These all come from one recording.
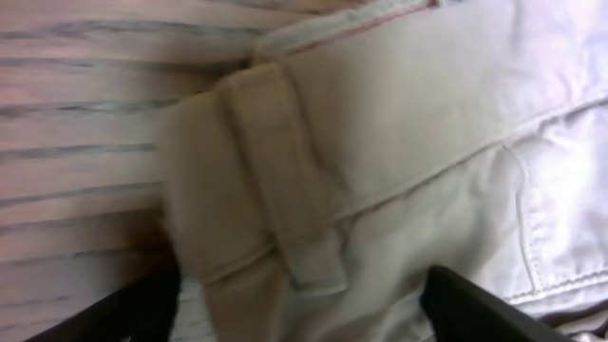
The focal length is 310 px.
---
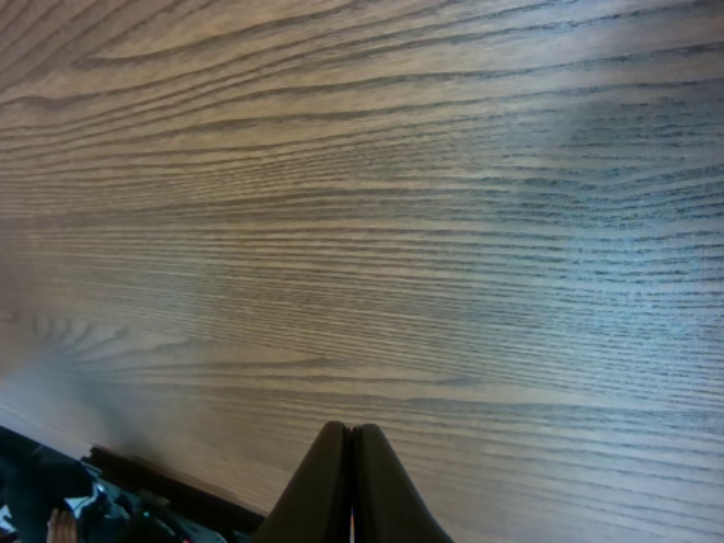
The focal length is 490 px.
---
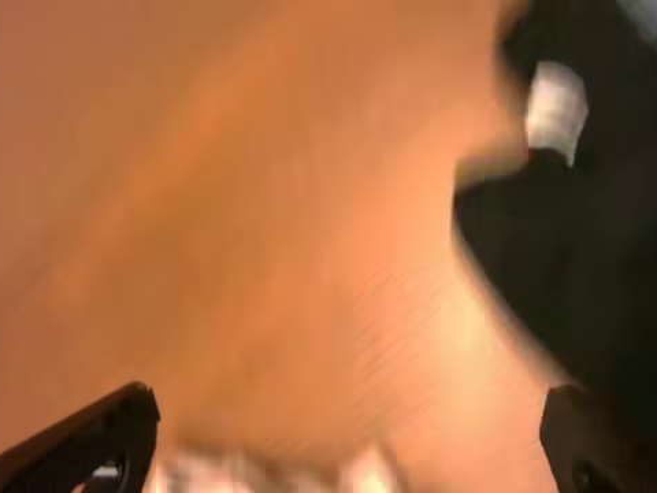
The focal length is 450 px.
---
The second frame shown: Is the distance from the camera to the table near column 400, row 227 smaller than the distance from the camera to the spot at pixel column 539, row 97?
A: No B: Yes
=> A: No
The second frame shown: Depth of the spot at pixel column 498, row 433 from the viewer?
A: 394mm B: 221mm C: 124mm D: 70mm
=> B: 221mm
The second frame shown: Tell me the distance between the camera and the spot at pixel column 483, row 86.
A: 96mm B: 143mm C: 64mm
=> B: 143mm
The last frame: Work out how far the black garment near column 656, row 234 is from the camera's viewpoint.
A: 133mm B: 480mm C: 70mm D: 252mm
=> D: 252mm
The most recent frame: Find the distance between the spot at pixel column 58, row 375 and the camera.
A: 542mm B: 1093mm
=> A: 542mm
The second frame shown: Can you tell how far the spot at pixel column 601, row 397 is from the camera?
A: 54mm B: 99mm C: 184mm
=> C: 184mm
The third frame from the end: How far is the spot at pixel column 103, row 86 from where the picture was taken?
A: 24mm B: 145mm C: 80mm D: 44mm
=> C: 80mm
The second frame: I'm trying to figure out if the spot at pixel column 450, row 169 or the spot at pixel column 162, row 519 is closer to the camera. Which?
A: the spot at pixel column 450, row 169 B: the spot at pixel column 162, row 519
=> A: the spot at pixel column 450, row 169
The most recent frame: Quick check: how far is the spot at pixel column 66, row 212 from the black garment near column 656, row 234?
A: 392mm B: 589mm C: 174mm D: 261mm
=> B: 589mm
